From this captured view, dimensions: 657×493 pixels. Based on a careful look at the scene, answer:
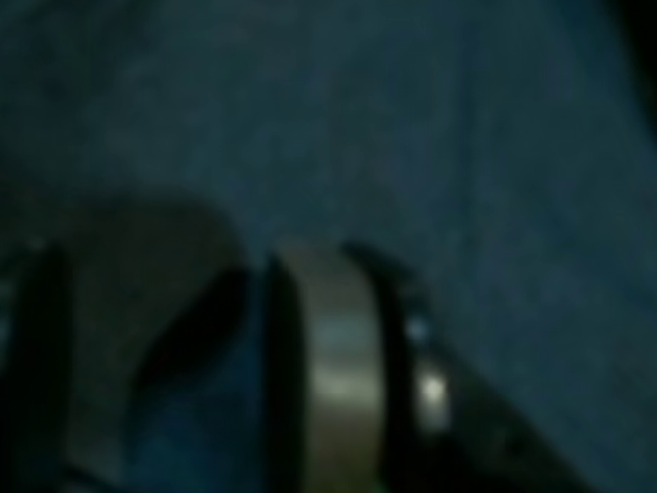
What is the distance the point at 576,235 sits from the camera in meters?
0.167

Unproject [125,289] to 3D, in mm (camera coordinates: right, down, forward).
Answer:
(-31, 7, 139)

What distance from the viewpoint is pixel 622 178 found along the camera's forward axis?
172 millimetres

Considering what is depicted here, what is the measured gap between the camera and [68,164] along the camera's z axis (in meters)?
0.140

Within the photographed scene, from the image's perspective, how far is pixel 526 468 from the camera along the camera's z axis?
0.080 m

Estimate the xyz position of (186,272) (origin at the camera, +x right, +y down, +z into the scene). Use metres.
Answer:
(-0.022, 0.004, 0.142)

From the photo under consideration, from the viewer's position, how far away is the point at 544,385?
0.158m

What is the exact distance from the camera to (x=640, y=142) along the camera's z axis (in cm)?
17.6

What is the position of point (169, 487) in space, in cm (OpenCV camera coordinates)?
(-2.5, 3.7, 13.8)

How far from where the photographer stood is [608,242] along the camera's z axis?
16.8cm

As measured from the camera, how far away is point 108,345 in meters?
0.137

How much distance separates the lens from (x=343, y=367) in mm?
90
